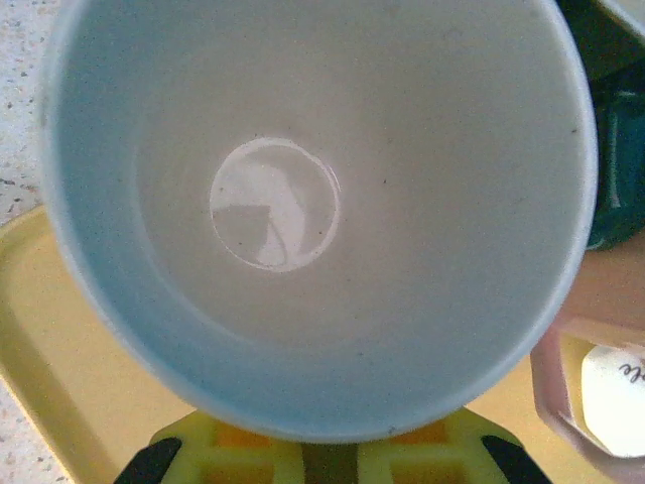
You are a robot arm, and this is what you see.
I wonder if pixel column 325, row 243 is further away from the camera than pixel column 554, row 111. (yes/no) Answer: yes
depth check: pixel column 599, row 51 vs pixel column 47, row 126, which is farther Answer: pixel column 599, row 51
In this picture, how far from the camera is pixel column 518, row 203? Use cm. Answer: approximately 7.3 centimetres
How far off is pixel column 457, row 205 from whoever took this picture? Use cm. Answer: approximately 8.9 centimetres
Give the depth of pixel column 102, row 68 relative to the camera. Use cm. Answer: approximately 5.7 centimetres
Give an estimate of the distance between pixel column 457, row 205 and pixel column 325, row 243. Use cm. Answer: approximately 6.6 centimetres
